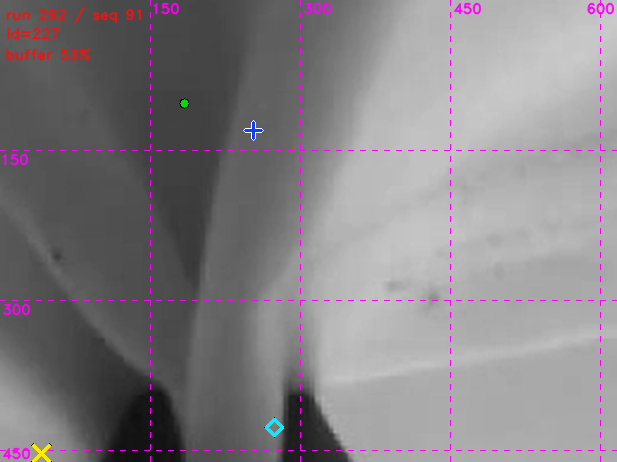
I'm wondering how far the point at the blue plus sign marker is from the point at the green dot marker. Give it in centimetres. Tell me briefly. About 0.7 cm.
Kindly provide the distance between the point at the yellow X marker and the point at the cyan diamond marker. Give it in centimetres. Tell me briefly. About 2.6 cm apart.
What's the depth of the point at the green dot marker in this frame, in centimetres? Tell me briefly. Roughly 10.8 cm.
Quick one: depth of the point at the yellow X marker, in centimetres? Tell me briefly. 11.9 cm.
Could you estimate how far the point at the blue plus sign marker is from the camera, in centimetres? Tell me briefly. I'd say 10.8 cm.
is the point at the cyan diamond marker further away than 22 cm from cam no
